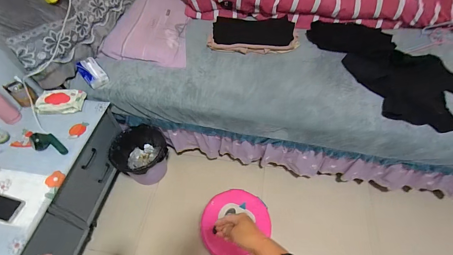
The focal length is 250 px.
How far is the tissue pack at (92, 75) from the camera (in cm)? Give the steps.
Edges: (81, 60), (103, 86)
Real size ≈ 16.5 cm
Apparent size = √((103 - 81)² + (86 - 60)²) = 34 px
Depth = focal length · real size / apparent size = 250 · 16.5 / 34 = 121.3 cm
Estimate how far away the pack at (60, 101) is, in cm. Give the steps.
Edges: (35, 102), (84, 101)
Real size ≈ 23.1 cm
Apparent size = √((84 - 35)² + (102 - 101)²) = 49 px
Depth = focal length · real size / apparent size = 250 · 23.1 / 49 = 117.9 cm
